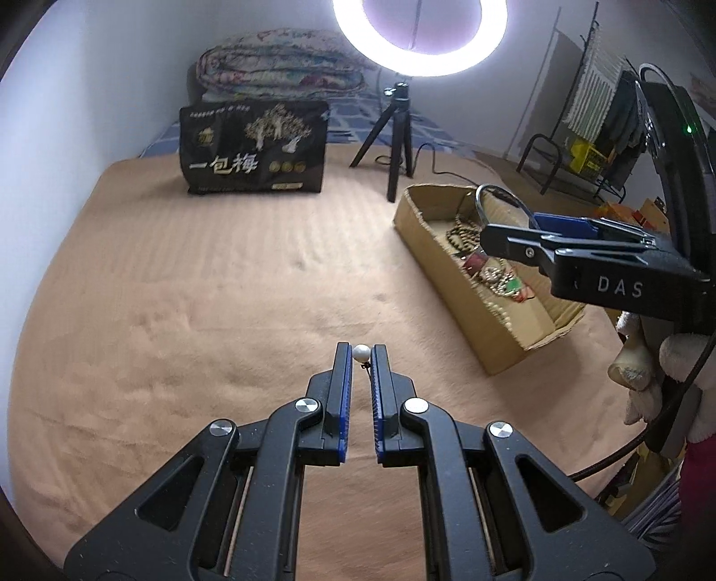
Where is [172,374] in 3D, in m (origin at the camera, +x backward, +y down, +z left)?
(-0.201, 0.085, 0.172)

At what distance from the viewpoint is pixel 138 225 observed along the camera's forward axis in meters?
0.309

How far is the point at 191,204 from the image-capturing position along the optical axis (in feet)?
1.178

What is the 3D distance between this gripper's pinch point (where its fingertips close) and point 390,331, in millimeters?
149

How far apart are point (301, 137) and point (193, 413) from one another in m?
0.374

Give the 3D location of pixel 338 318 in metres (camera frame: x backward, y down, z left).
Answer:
(-0.275, 0.037, 0.020)

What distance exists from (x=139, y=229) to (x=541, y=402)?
574 mm

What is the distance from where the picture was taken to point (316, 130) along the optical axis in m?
0.358

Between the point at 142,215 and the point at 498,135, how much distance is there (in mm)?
2262

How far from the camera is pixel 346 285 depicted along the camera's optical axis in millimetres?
305

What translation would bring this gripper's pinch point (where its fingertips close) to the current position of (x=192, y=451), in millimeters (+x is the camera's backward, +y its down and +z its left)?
(80, 8, 42)

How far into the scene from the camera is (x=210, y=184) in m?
0.372

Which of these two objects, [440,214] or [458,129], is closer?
[440,214]

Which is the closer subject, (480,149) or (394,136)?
(394,136)

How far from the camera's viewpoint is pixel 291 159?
1.232 feet

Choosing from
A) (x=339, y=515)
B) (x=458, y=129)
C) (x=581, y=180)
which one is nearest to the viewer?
(x=339, y=515)

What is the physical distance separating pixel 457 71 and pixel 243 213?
1.308ft

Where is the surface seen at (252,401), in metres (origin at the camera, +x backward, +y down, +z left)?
(-0.206, 0.102, 0.091)

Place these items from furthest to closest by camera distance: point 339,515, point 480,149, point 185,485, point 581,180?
point 581,180
point 480,149
point 339,515
point 185,485

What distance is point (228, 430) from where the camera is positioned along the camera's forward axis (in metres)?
0.061

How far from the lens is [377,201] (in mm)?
434

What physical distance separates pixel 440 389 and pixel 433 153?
604mm

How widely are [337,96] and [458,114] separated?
41.74 inches

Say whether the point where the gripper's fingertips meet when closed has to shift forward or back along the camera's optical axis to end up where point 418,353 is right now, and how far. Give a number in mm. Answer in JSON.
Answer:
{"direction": "forward", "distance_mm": 132}

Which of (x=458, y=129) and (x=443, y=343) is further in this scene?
(x=458, y=129)

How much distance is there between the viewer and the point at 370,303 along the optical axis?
0.294 m

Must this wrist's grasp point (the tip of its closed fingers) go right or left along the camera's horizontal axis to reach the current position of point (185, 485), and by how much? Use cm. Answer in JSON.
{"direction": "left", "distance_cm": 4.2}
